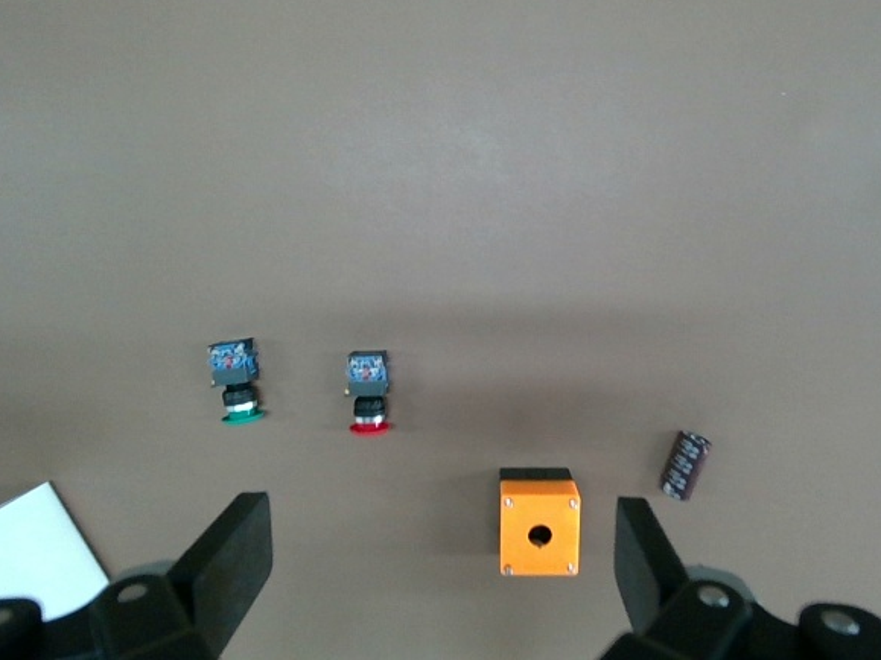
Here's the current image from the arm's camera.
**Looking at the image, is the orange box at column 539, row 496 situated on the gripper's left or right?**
Right.

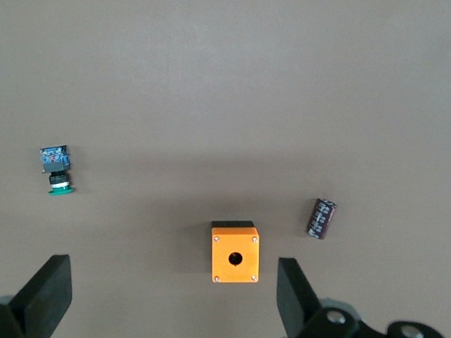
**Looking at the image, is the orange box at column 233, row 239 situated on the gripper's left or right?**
Right.

